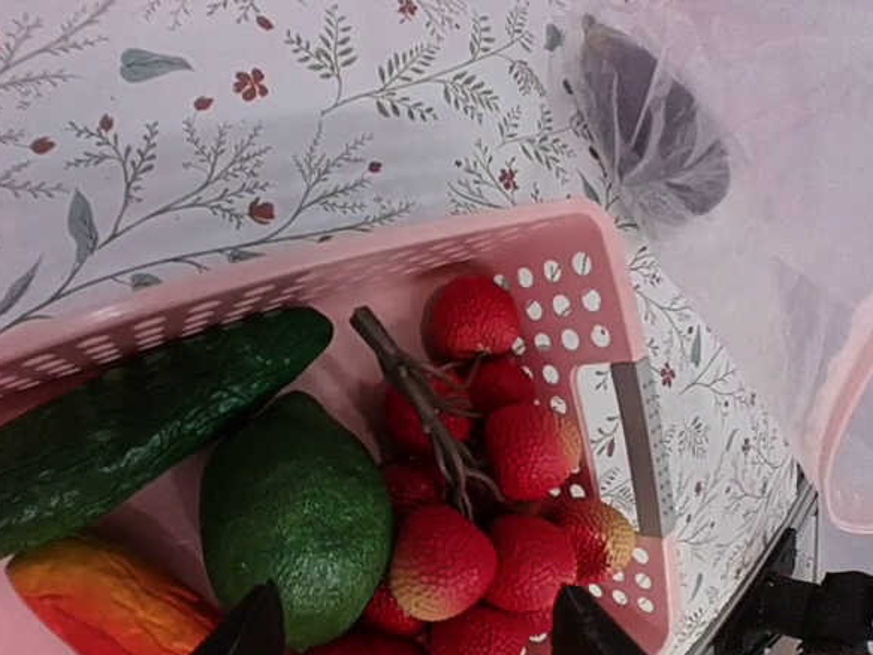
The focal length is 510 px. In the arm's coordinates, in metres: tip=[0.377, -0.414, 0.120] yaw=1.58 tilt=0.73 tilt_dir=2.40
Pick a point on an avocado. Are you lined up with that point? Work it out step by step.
Avocado: pixel (293, 516)
Where the gripper would land if it went straight down: (328, 544)
Error right in the image ≈ -0.009 m
Error up in the image ≈ 0.009 m
Image right, in the arm's axes = (cos(yaw), sin(yaw)) = (cos(1.58), sin(1.58)) = (-0.009, 1.000)
Image up, in the arm's axes = (-sin(yaw), cos(yaw)) = (-1.000, -0.009)
Move = error right × image right + error up × image up = -0.009 × (-0.009, 1.000) + 0.009 × (-1.000, -0.009) = (-0.009, -0.009) m
Goal = tip + move = (0.377, -0.414) + (-0.009, -0.009) = (0.368, -0.423) m
Distance to move = √((-0.009)² + (-0.009)²) = 0.013 m
Lined up (within 0.02 m)? 0.013 < 0.02, so yes
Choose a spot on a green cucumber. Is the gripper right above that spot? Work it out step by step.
Green cucumber: pixel (106, 434)
Where the gripper would land if it went straight down: (328, 544)
Error right in the image ≈ -0.061 m
Error up in the image ≈ 0.031 m
Image right, in the arm's axes = (cos(yaw), sin(yaw)) = (cos(1.58), sin(1.58)) = (-0.009, 1.000)
Image up, in the arm's axes = (-sin(yaw), cos(yaw)) = (-1.000, -0.009)
Move = error right × image right + error up × image up = -0.061 × (-0.009, 1.000) + 0.031 × (-1.000, -0.009) = (-0.030, -0.061) m
Goal = tip + move = (0.377, -0.414) + (-0.030, -0.061) = (0.347, -0.475) m
Distance to move = √((-0.030)² + (-0.061)²) = 0.068 m
Lined up (within 0.02 m)? 0.068 ≥ 0.02, so no
